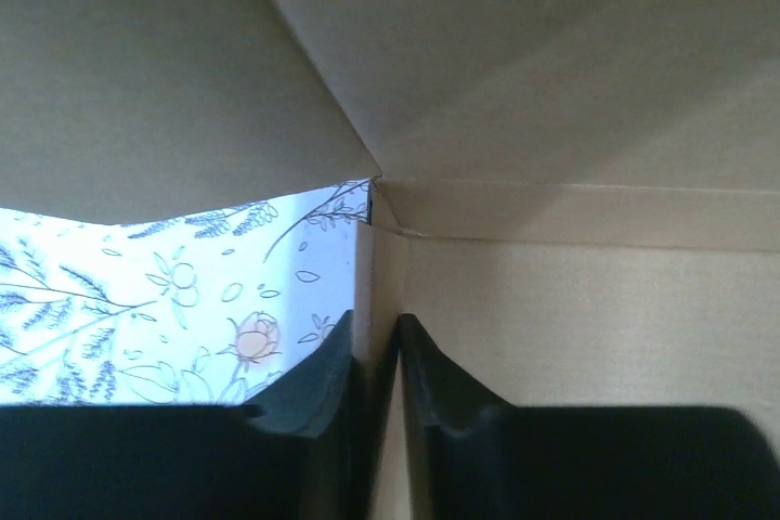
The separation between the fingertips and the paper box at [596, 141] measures 0.082 m.
